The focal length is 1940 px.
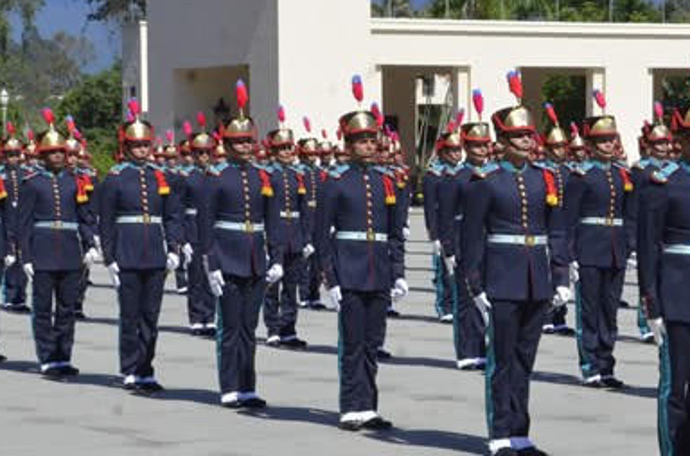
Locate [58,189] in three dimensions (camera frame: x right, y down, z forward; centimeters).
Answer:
(-241, -32, 1640)

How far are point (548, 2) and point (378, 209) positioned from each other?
53708 millimetres

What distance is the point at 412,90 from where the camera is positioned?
4489cm

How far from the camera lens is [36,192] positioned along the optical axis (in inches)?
643

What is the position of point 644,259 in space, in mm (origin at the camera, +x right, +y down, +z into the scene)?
(1590, 167, 10262)

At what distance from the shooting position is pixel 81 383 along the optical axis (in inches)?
605

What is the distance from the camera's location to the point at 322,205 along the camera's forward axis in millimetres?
13069

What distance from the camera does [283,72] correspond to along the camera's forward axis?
121 feet

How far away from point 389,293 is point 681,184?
2.95m

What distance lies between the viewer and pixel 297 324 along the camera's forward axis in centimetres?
2051

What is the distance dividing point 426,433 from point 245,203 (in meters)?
2.55

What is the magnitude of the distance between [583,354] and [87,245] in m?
4.31

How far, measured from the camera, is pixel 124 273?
15.0 meters

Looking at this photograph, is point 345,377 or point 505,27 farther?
point 505,27

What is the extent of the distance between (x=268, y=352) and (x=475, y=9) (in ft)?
139

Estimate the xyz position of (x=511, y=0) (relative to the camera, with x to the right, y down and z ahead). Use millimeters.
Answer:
(5464, -7476, 63616)

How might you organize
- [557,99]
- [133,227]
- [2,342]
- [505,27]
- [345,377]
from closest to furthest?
[345,377] < [133,227] < [2,342] < [505,27] < [557,99]

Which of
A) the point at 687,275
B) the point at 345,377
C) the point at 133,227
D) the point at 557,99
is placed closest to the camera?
the point at 687,275

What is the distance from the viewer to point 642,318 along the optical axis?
17.7 meters

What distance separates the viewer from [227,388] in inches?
535

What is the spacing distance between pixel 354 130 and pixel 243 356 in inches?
74.7

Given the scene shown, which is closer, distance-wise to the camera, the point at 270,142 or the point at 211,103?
the point at 270,142

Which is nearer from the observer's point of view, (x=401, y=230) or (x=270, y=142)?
(x=401, y=230)
